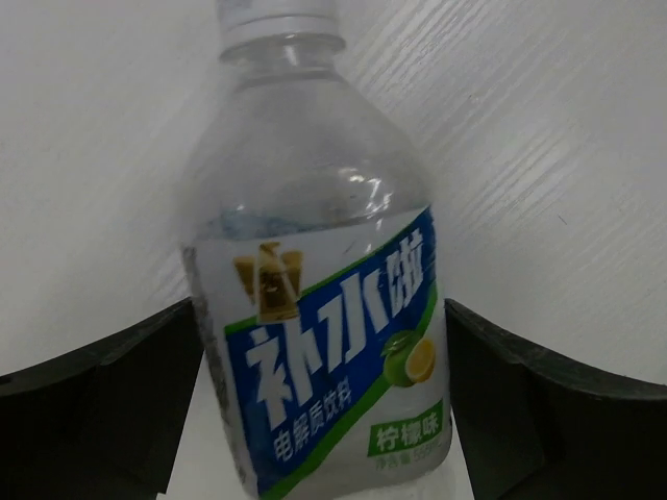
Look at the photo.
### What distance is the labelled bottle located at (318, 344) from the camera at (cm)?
9.8

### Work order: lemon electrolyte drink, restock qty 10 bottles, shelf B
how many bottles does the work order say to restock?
The work order says to restock 10 bottles.

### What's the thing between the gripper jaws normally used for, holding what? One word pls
Drinks

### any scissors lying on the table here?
No, no scissors in view.

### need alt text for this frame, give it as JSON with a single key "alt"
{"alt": "Clear plastic bottle with a blue, white and green Chinese label between two black gripper fingers, over a pale surface"}

